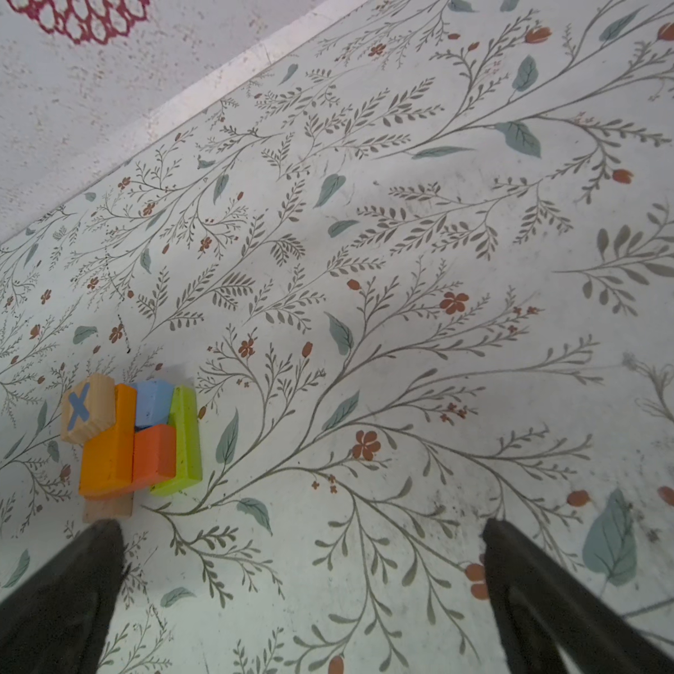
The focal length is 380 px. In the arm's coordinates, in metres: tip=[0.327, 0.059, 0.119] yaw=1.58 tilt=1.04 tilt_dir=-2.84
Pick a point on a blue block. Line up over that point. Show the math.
Blue block: at (156, 391)
Where the gripper would land: (400, 545)
Error right in the image ≈ -0.140 m
Error up in the image ≈ 0.084 m
Image right, in the arm's axes = (cos(yaw), sin(yaw)) = (cos(1.58), sin(1.58)) = (-0.009, 1.000)
Image up, in the arm's axes = (-sin(yaw), cos(yaw)) = (-1.000, -0.009)
Move = error right × image right + error up × image up = -0.140 × (-0.009, 1.000) + 0.084 × (-1.000, -0.009) = (-0.083, -0.141) m
New position = tip + move = (0.327, 0.059) + (-0.083, -0.141) = (0.244, -0.082) m
Length of the move = √((-0.083)² + (-0.141)²) = 0.164 m
Lined up to begin with (within 0.02 m)? 0.164 ≥ 0.02, so no
